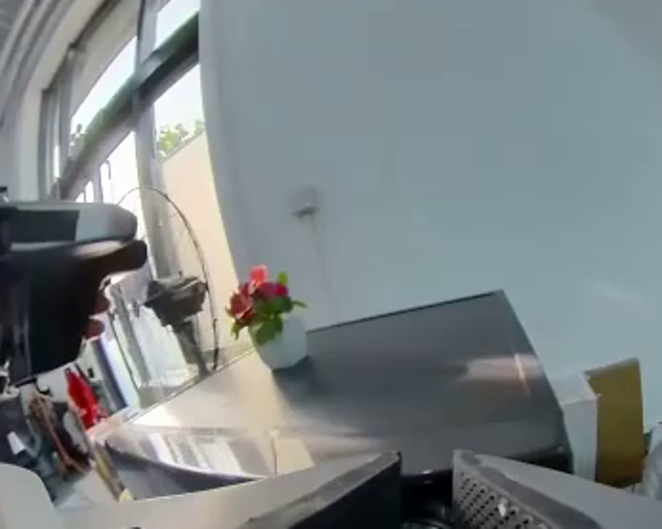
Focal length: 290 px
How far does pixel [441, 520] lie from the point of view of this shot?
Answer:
0.119 meters
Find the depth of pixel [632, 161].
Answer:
0.533 meters
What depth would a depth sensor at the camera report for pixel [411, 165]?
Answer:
0.850 meters
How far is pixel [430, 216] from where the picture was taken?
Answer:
0.838 meters
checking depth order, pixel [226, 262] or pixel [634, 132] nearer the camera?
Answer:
pixel [634, 132]
